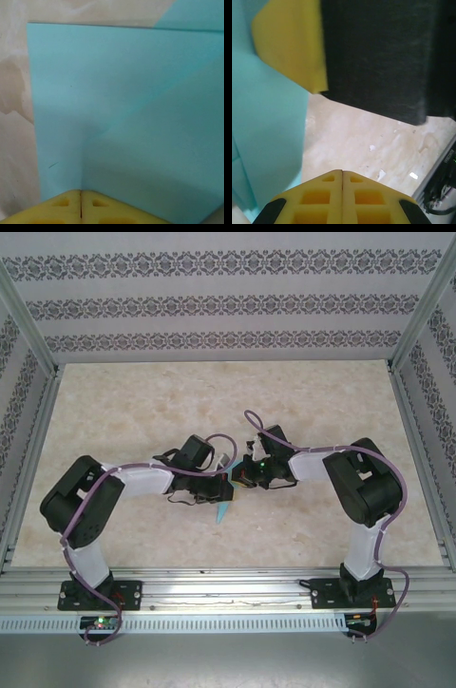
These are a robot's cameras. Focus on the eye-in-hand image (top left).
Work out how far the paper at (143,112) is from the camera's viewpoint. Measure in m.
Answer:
0.065
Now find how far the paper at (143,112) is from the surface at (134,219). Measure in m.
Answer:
0.030
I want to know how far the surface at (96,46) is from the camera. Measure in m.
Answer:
0.070
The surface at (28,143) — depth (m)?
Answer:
0.115
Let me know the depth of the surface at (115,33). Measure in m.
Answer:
0.064
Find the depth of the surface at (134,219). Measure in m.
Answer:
0.071
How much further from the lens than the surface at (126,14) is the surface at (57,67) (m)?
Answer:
0.024
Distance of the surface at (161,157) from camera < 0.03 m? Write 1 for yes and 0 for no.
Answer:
0
